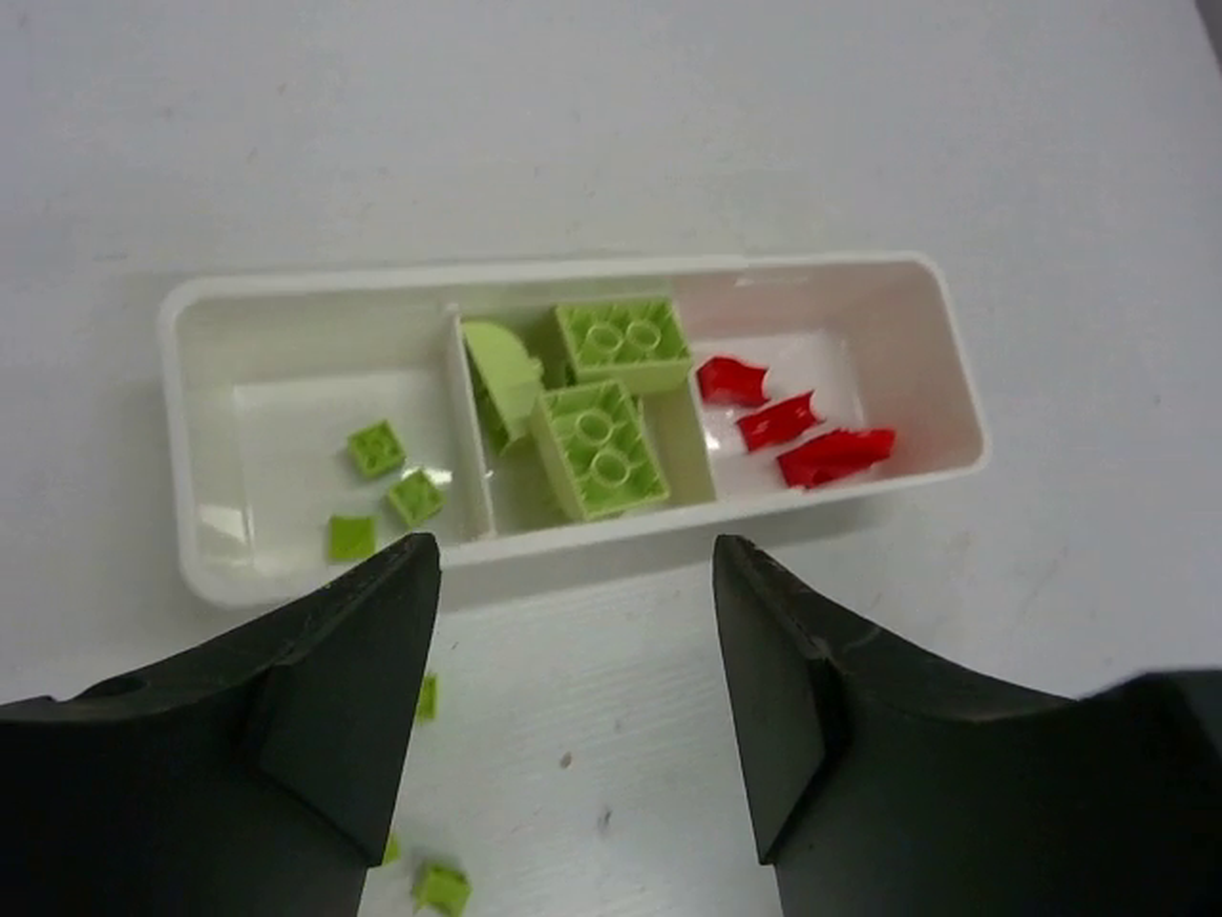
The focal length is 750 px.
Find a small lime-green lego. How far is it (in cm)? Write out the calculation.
Pixel: (375, 449)
Edge pixels: (365, 428), (387, 472)
Size in the image = √((387 − 365)² + (472 − 428)²) = 49 px
Real size ≈ 1.8 cm
Distance from the camera = focal length × real size ÷ size in the image = 750 × 1.8 ÷ 49 = 27.6 cm
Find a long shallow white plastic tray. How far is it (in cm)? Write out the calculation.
Pixel: (281, 363)
Edge pixels: (172, 446), (966, 372)
Size in the image = √((966 − 172)² + (446 − 372)²) = 797 px
Real size ≈ 29.2 cm
Distance from the camera = focal length × real size ÷ size in the image = 750 × 29.2 ÷ 797 = 27.5 cm
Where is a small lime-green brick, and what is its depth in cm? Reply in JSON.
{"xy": [354, 543], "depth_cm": 26.5}
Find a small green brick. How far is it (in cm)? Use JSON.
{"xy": [417, 501], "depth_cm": 27.3}
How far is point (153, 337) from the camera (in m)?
0.27
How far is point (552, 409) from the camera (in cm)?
25.6
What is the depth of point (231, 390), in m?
0.27
